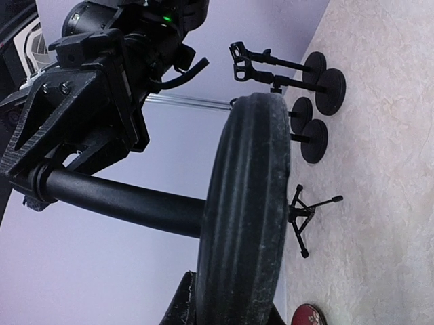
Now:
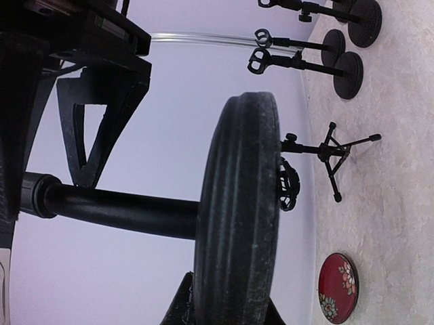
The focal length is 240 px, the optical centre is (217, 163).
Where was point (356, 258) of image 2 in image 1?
[324, 307]
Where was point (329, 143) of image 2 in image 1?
[296, 205]
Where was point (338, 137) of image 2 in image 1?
[304, 199]
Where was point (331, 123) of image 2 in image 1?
[299, 185]
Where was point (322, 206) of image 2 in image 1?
[291, 262]
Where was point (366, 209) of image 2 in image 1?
[331, 263]
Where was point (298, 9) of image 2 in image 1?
[270, 83]
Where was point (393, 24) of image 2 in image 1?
[355, 94]
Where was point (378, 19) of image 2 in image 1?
[342, 90]
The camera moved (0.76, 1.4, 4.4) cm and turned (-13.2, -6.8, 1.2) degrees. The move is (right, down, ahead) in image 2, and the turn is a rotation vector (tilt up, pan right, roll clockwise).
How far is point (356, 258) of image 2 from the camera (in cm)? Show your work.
Match in image 1: (324, 307)
Lens distortion: too large to triangulate
Depth by eye: about 39.5 cm
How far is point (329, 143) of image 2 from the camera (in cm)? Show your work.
Match in image 1: (296, 205)
Lens distortion: too large to triangulate
Depth by eye: about 56.2 cm
